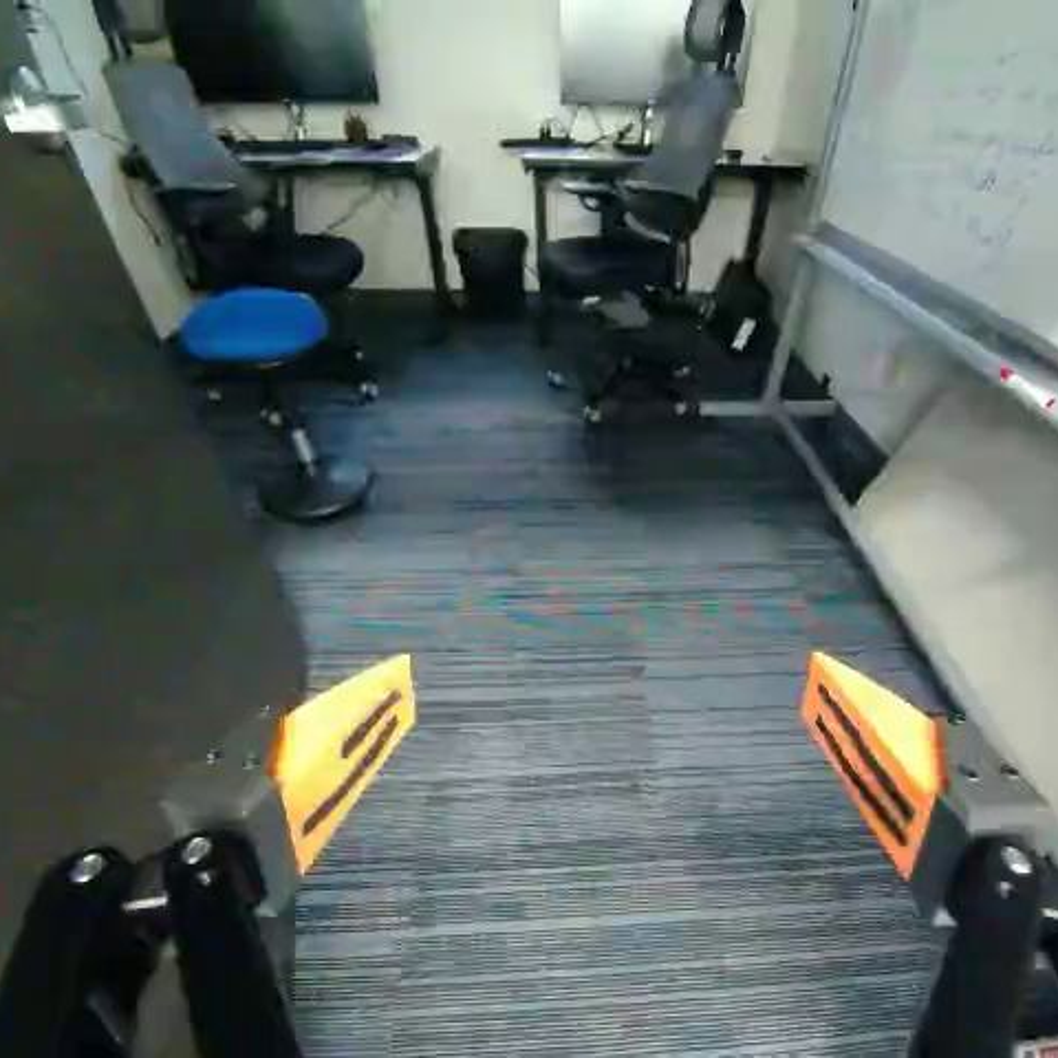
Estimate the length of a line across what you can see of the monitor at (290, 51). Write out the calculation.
True size ≈ 82.0 cm
Opposite edges: (173, 51), (371, 51)
Size in the image = 371 − 173 = 198 px
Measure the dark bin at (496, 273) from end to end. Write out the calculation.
True size ≈ 30.5 cm
Opposite edges: (463, 273), (523, 273)
Size in the image = 523 − 463 = 60 px
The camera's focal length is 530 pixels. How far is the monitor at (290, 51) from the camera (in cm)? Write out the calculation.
Depth = focal length × true size / size in the image = 530 × 82.0 / 198 = 219.5 cm
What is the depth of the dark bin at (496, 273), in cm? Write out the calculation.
Depth = focal length × true size / size in the image = 530 × 30.5 / 60 = 269.4 cm
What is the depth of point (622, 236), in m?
2.039
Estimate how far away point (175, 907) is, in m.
0.093
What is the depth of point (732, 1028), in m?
0.759
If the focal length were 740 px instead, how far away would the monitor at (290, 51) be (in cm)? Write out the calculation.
Depth = focal length × true size / size in the image = 740 × 82.0 / 198 = 306.5 cm
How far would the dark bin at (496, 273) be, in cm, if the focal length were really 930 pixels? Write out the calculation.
Depth = focal length × true size / size in the image = 930 × 30.5 / 60 = 472.8 cm
